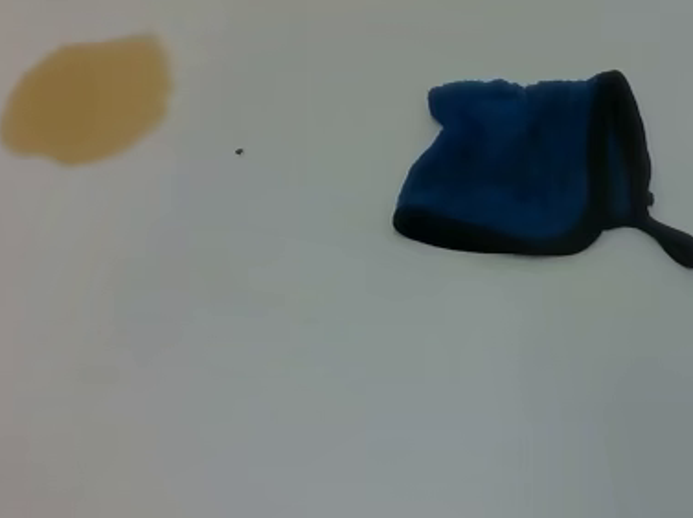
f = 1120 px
Operator: Suppose someone mistakenly exchanged the positions of the blue rag at (x=533, y=168) and the stain at (x=92, y=98). Would the stain at (x=92, y=98) end up on the left or right of the blue rag at (x=533, y=168) from this camera's view?
Robot: right
Operator: Supposing the image were spun a quarter turn four times, would the blue rag at (x=533, y=168) lie to the right or left of the stain at (x=92, y=98)?
Robot: right
